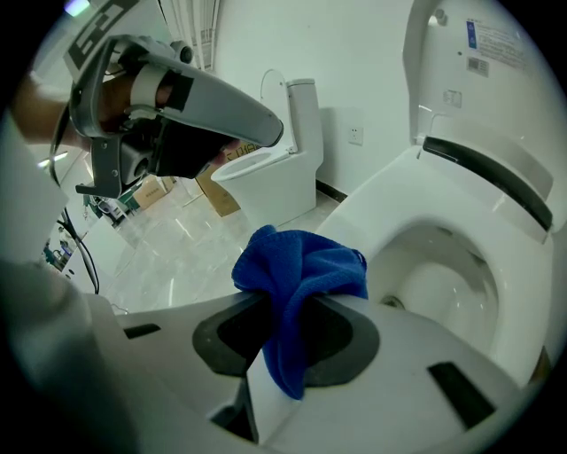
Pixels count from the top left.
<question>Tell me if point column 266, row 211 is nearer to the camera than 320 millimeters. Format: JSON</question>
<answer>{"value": false}</answer>
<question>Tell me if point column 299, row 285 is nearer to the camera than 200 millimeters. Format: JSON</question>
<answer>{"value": true}</answer>
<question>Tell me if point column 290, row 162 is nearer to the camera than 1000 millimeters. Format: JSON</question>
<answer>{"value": true}</answer>
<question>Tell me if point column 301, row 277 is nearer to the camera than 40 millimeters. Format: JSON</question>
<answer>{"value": false}</answer>
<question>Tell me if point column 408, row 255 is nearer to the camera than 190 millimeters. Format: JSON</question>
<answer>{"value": false}</answer>
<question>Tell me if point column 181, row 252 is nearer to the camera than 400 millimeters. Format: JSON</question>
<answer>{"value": false}</answer>
